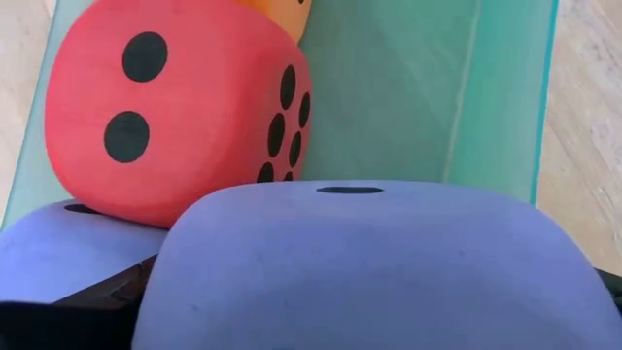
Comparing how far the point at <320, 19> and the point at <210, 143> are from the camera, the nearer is the point at <210, 143>.
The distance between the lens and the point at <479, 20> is 5.5 inches.
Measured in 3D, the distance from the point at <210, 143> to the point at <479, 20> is 5.2 inches.
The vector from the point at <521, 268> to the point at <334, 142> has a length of 3.9 inches.
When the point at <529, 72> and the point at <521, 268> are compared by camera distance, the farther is the point at <529, 72>.
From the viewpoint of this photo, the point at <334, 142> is 5.8 inches away.
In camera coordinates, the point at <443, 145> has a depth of 5.6 inches.
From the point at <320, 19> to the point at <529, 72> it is 3.8 inches.
